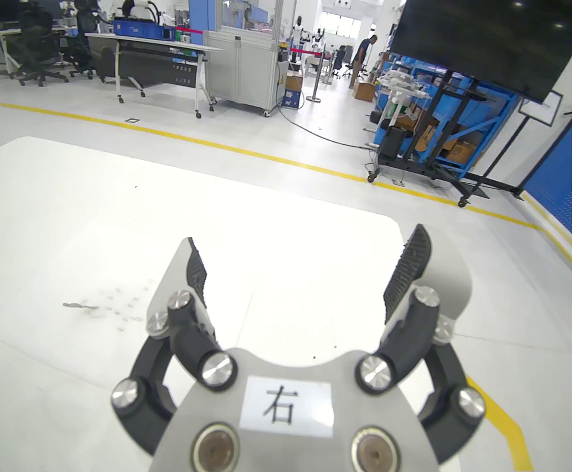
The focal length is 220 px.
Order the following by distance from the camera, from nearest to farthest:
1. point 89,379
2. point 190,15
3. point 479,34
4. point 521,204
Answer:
1. point 89,379
2. point 479,34
3. point 521,204
4. point 190,15

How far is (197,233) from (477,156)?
3.01 metres

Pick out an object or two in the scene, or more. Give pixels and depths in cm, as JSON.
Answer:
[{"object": "likely key", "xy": [80, 305], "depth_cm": 25.3}]

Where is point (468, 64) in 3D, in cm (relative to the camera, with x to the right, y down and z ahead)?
(138.8, -126.6, 157.1)

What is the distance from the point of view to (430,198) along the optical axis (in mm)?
2201

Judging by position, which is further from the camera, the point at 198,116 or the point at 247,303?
the point at 198,116

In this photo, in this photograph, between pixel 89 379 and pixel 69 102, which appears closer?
pixel 89 379

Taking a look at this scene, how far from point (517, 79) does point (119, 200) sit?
268.6cm

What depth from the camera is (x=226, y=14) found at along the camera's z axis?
2928 millimetres

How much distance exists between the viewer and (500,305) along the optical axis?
133.0cm

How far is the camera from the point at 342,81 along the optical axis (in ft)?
19.18

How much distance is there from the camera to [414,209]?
1988 mm

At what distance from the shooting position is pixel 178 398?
21.3 centimetres

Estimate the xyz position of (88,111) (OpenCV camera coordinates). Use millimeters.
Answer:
(-2380, -1343, 2295)

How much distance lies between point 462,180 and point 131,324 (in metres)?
3.38

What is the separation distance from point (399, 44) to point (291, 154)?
4.216 ft

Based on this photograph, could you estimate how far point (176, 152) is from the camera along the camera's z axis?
1976 millimetres

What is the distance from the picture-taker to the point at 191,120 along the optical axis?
8.389 feet
